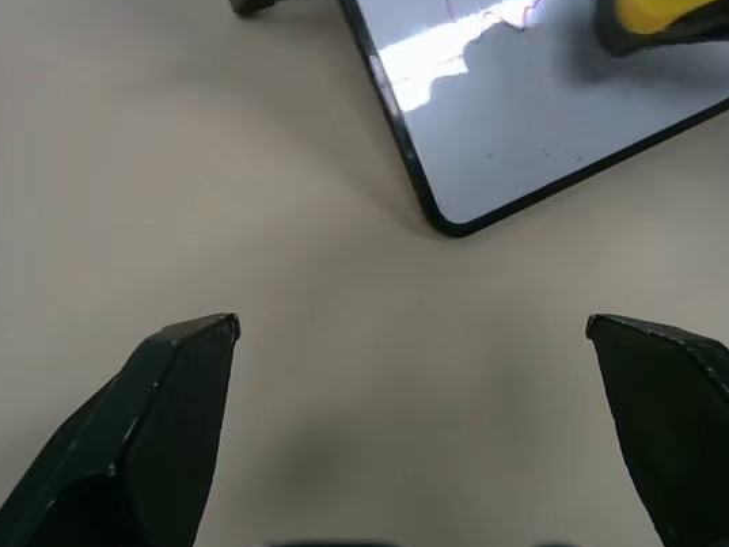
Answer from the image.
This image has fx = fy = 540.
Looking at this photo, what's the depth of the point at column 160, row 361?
About 2.8 inches from the camera.
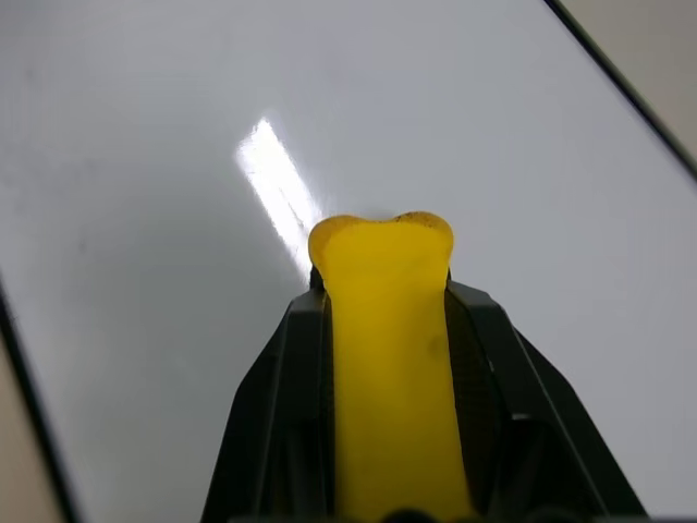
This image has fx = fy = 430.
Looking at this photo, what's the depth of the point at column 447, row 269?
About 3.9 inches from the camera.
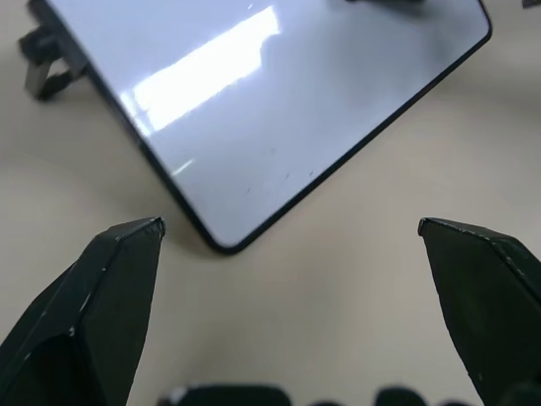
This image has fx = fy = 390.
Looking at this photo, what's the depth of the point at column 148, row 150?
About 6.5 inches from the camera.
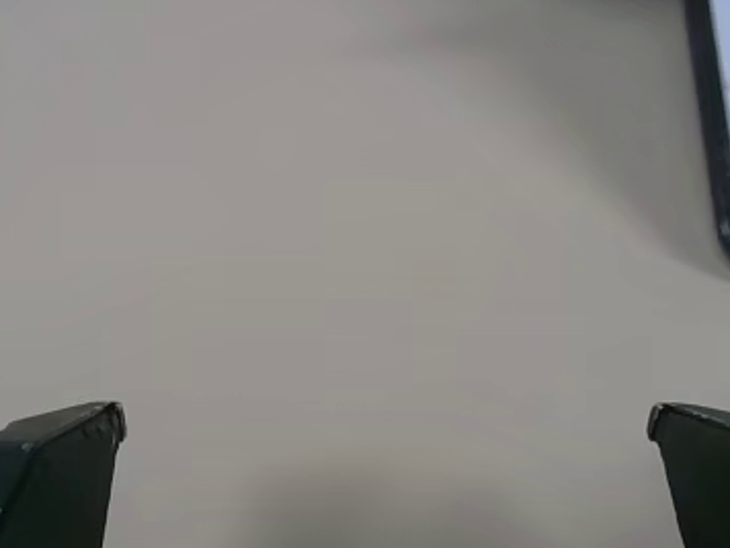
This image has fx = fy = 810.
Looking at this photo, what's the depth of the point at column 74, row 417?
About 3.4 inches from the camera.
